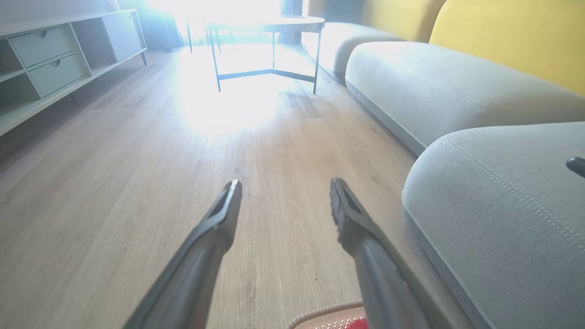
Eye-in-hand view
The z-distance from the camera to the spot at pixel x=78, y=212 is 75 centimeters.
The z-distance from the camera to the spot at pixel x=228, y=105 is 146 centimeters.
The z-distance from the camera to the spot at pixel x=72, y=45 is 126 centimeters.
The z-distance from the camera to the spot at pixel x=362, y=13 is 252 centimeters.
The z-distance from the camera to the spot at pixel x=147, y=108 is 143 centimeters.
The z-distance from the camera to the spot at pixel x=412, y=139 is 98 centimeters.
